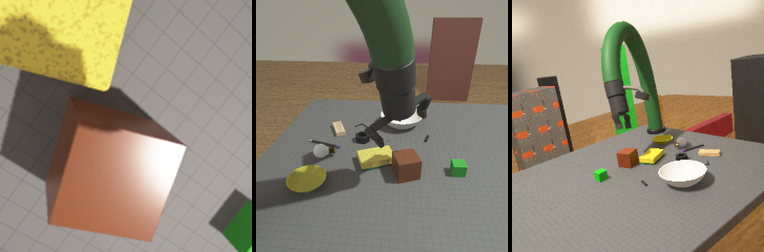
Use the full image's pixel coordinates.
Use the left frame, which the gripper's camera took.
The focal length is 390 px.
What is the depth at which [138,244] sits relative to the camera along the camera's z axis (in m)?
0.26

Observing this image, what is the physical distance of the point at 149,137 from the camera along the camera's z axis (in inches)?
7.14

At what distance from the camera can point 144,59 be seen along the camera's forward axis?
227mm

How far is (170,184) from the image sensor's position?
19.0cm

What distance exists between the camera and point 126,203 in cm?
18.7

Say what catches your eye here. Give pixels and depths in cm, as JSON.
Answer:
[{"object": "sponge", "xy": [29, 11], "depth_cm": 18.4}, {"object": "cube", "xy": [110, 172], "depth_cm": 18.1}]

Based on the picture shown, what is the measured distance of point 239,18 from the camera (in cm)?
23.4
